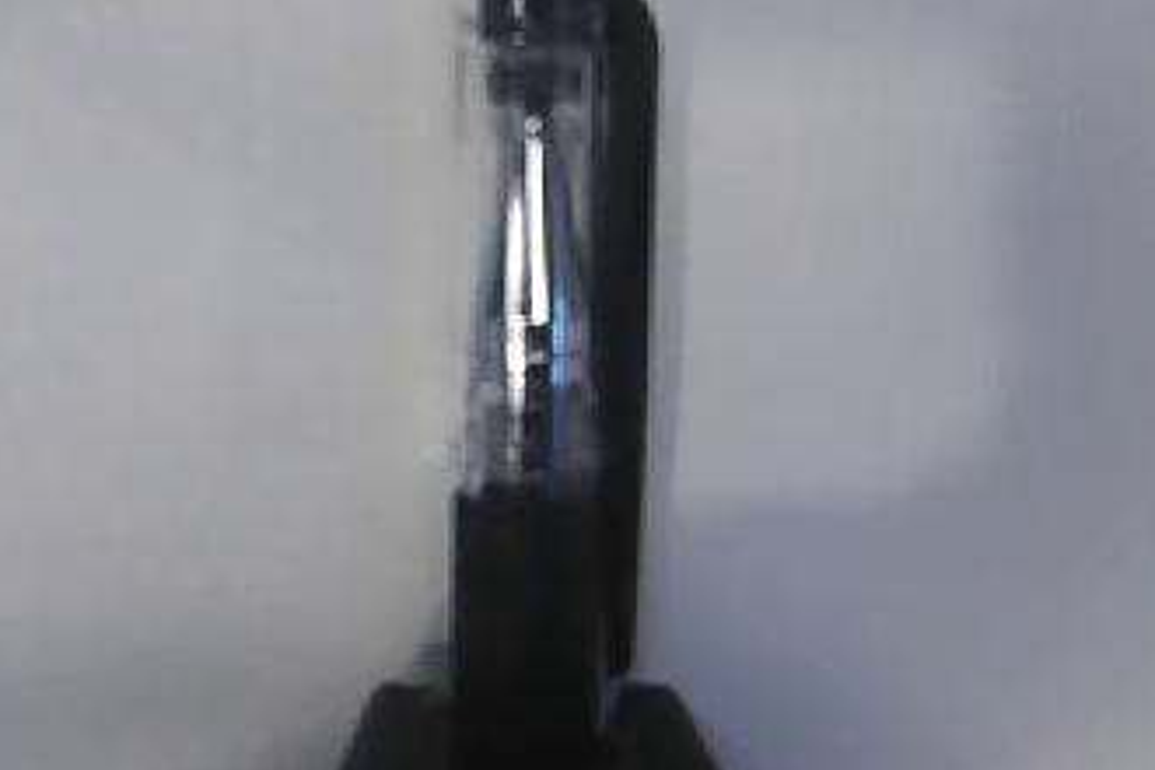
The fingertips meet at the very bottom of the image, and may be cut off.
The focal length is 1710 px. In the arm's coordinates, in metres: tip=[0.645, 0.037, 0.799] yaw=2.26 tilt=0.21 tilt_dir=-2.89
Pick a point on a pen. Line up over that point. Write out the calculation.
Pen: pixel (544, 484)
Spot straight below the gripper: (515, 739)
Offset right in the picture ≈ 0.002 m
Offset up in the picture ≈ 0.021 m
Picture right, in the arm's axes = (cos(yaw), sin(yaw)) = (cos(2.26), sin(2.26)) = (-0.636, 0.772)
Picture up, in the arm's axes = (-sin(yaw), cos(yaw)) = (-0.772, -0.636)
Move = offset right × picture right + offset up × picture up = 0.002 × (-0.636, 0.772) + 0.021 × (-0.772, -0.636) = (-0.017, -0.012) m
New position = tip + move = (0.645, 0.037) + (-0.017, -0.012) = (0.628, 0.025) m
Length of the move = √((-0.017)² + (-0.012)²) = 0.021 m
Lined up to begin with (within 0.02 m)? 0.021 ≥ 0.02, so no
